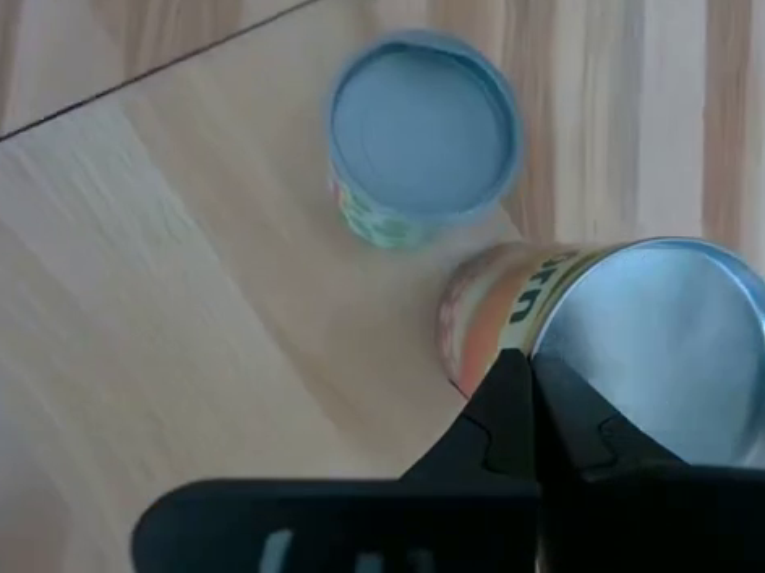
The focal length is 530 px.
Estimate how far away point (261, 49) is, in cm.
21.7
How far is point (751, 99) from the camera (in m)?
0.333
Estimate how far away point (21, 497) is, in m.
0.214
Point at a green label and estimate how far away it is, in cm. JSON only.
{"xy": [423, 135], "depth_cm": 16.9}
